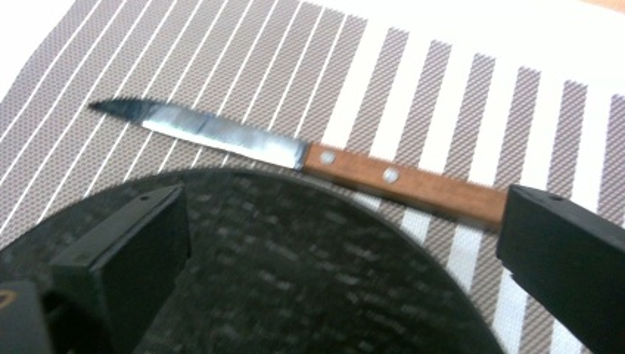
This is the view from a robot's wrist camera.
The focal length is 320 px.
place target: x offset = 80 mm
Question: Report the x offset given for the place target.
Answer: The x offset for the place target is 80 mm.

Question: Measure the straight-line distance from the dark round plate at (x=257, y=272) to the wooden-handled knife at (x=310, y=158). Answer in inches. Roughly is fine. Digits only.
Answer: 2

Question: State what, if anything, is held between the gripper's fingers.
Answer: The gripper isn't holding anything; its fingers are open.

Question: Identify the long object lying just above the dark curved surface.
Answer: It is a knife with a metal blade and a wooden handle.

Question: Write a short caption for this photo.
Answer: Knife on striped fabric beside a dark round surface

